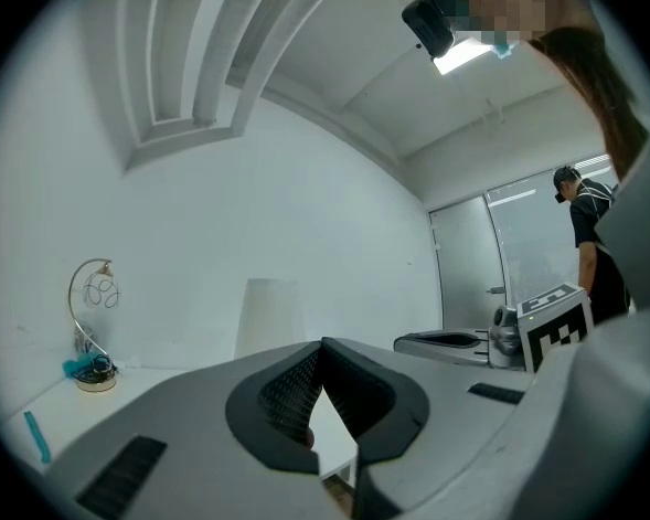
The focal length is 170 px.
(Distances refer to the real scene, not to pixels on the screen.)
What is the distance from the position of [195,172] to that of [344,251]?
1.001 meters

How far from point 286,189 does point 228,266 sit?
0.554 metres

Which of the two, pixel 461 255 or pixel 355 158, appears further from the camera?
pixel 461 255

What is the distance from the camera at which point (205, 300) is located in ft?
2.100

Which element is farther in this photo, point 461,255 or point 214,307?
point 461,255

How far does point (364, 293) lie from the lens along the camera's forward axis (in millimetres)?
1221

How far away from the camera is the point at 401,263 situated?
159.5cm

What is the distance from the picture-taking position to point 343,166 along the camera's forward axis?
1.289 meters

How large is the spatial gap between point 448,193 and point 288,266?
2572 millimetres

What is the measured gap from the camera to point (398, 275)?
60.71 inches

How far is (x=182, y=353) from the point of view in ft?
1.779

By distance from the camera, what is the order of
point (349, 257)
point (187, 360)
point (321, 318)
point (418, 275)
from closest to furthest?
point (187, 360), point (321, 318), point (349, 257), point (418, 275)

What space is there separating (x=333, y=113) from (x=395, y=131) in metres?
1.107

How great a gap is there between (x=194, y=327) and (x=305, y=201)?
35.61 inches

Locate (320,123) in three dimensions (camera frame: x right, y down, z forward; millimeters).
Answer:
(-49, -1413, 1426)

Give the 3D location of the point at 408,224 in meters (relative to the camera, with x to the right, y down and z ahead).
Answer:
(1.006, -0.423, 1.847)

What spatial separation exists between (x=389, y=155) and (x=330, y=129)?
1.150 metres

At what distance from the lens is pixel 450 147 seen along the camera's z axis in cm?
193.1

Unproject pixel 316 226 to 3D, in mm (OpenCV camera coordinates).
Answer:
(-56, -210, 1040)

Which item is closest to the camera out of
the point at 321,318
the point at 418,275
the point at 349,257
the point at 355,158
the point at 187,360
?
the point at 187,360

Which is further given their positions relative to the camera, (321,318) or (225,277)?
(321,318)

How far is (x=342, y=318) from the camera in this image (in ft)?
3.492

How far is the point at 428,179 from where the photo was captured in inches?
88.41
